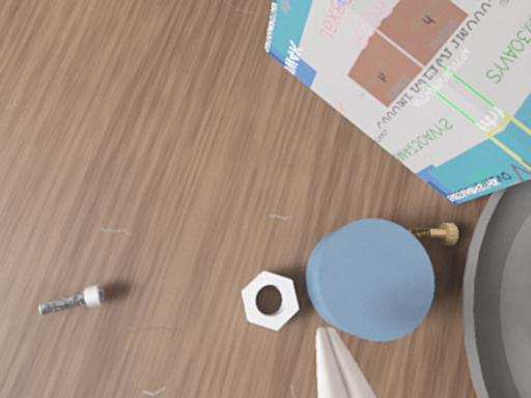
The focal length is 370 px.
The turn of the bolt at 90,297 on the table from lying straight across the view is 15°.
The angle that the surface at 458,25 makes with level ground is 0°.
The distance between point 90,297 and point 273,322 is 3 inches.
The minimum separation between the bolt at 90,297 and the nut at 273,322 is 2 inches.
